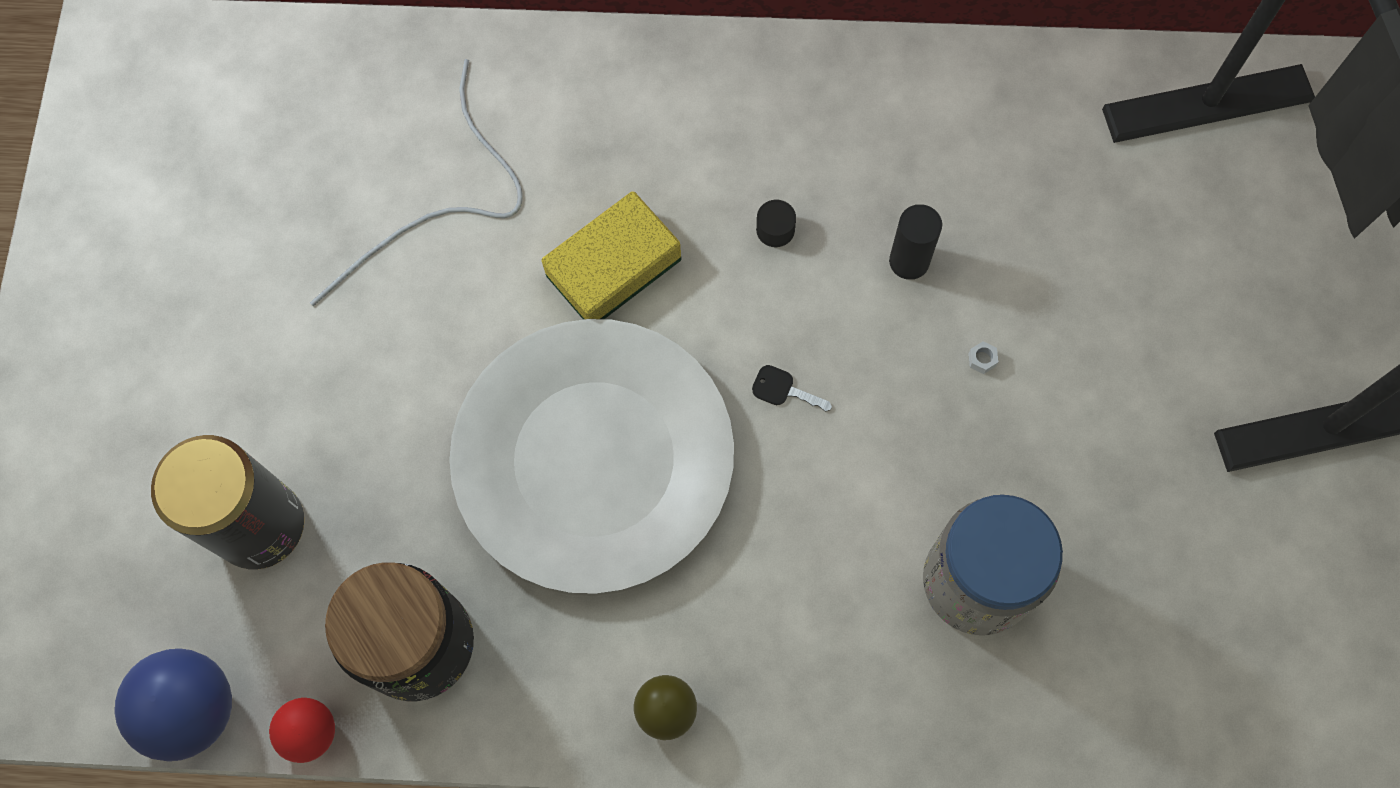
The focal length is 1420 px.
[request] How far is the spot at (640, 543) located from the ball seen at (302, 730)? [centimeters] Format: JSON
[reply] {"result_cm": 25.7}
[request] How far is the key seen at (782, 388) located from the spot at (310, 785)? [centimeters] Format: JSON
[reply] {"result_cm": 101.1}
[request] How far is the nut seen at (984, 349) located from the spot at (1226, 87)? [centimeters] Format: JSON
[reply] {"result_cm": 27.4}
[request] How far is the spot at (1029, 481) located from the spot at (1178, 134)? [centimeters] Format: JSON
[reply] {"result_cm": 30.9}
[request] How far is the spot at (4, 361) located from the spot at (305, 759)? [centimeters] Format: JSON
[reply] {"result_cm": 39.2}
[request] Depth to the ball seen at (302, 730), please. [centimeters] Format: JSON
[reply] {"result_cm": 93.2}
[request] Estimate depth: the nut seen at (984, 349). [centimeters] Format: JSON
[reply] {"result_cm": 104.3}
